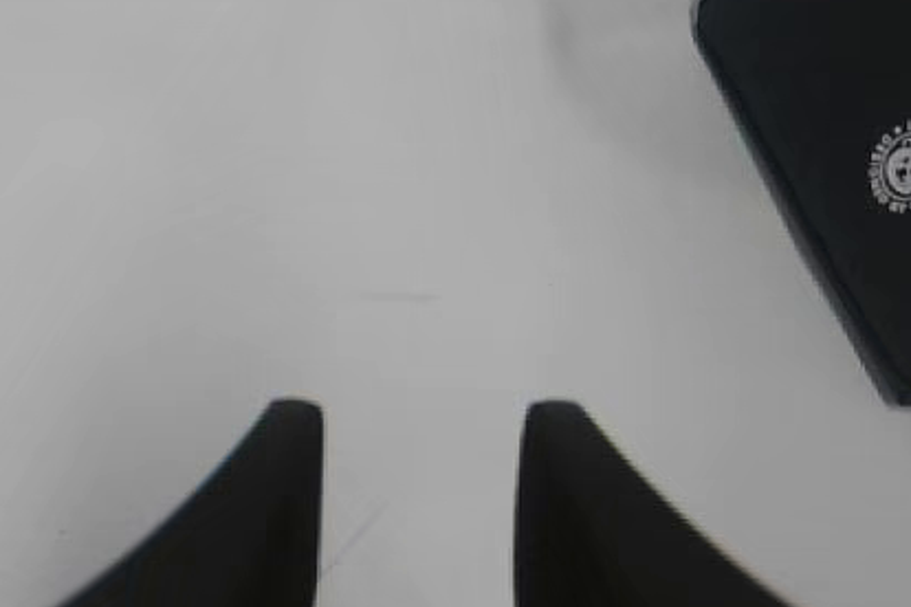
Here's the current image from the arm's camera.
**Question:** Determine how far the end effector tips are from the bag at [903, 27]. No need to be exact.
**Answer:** The distance from the fingertips to the bag at [903, 27] is 32 cm.

